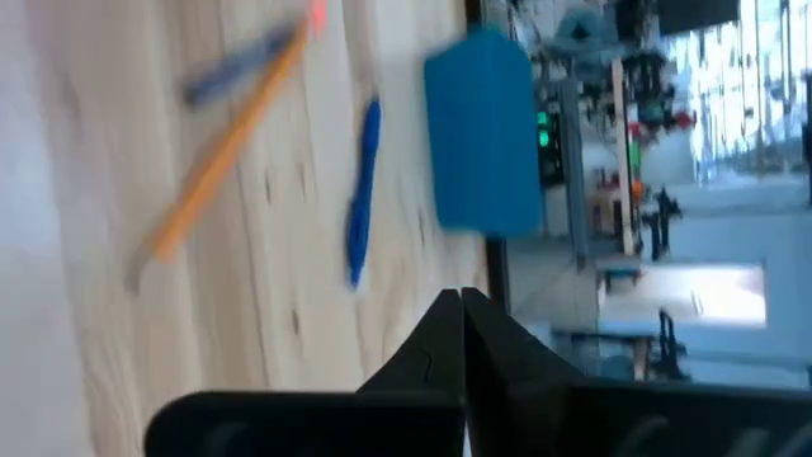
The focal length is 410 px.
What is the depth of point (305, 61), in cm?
24.6
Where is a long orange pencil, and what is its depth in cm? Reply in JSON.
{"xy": [198, 194], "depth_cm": 18.7}
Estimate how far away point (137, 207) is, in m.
0.165
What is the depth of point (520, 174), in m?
0.452
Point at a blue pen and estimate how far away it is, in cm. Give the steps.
Position in the image: (371, 137)
Edge pixels: (351, 286), (373, 98)
Size in pixels = √((373 - 351)² + (286 - 98)²) = 189 px
True size ≈ 13.5 cm
Distance from the camera = focal length × true size / size in pixels = 410 × 13.5 / 189 = 29.3 cm
